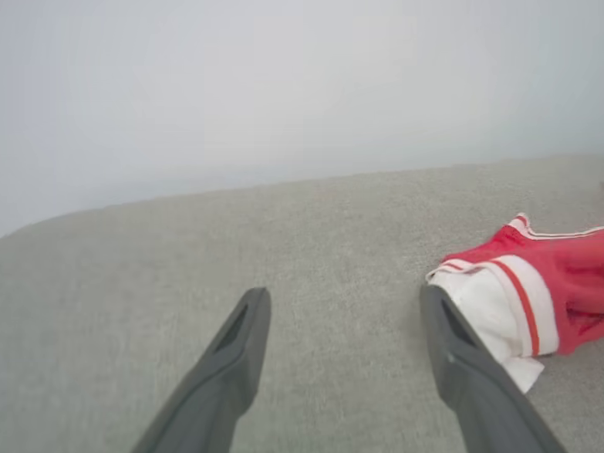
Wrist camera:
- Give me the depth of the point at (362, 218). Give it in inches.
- The distance from the camera to the point at (362, 218) is 12.6 in.
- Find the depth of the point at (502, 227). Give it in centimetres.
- Looking through the camera, the point at (502, 227) is about 27.4 cm away.
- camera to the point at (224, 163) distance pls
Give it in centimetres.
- The camera is separated from the point at (224, 163) by 53.7 cm.
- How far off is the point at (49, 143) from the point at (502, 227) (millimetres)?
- A straight line from the point at (502, 227) to the point at (49, 143) would be 517 mm long.
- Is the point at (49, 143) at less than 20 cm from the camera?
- No
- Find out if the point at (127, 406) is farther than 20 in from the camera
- No
